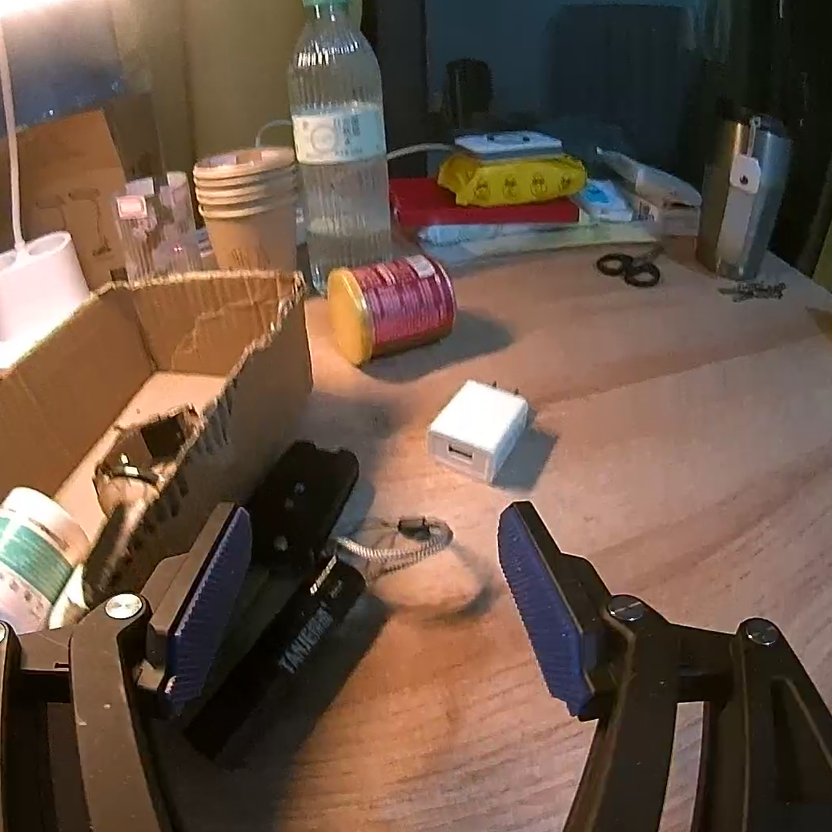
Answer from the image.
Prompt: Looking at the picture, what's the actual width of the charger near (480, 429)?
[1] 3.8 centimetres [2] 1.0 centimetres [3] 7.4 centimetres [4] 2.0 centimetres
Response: [1] 3.8 centimetres

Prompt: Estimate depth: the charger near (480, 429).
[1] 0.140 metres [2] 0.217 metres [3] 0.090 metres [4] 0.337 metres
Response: [2] 0.217 metres

